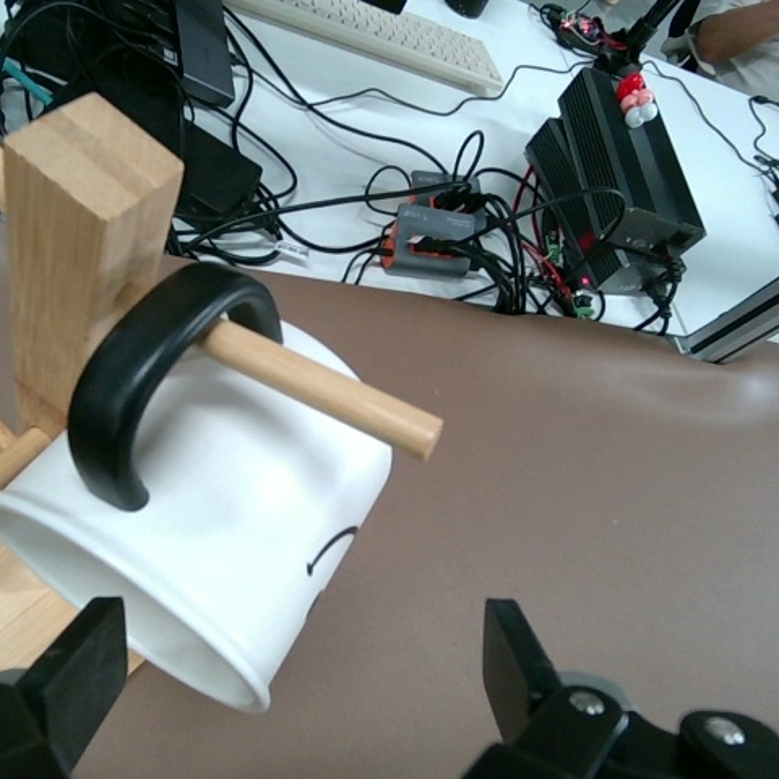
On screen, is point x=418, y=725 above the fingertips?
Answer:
No
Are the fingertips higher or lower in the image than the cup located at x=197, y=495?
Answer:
Lower
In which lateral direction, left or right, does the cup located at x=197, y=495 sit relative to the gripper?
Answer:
Left
